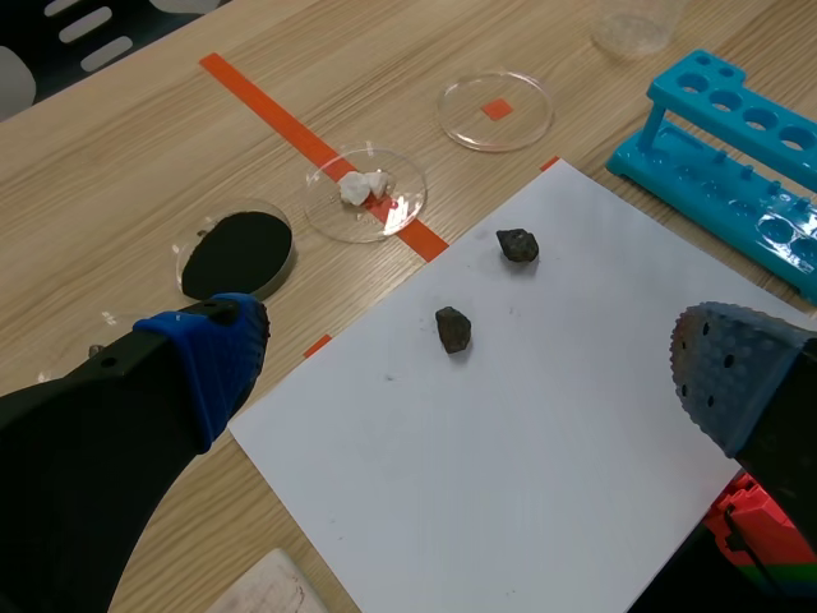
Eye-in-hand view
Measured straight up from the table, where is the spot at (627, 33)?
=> 0.7 inches
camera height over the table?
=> 11.1 inches
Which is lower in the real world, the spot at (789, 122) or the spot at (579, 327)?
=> the spot at (579, 327)
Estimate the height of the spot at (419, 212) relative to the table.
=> 0.0 inches
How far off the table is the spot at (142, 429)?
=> 8.1 inches
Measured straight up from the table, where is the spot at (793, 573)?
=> 1.0 inches
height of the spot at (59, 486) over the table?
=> 8.6 inches
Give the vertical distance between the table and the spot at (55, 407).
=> 8.8 inches
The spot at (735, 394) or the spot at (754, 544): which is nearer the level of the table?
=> the spot at (754, 544)
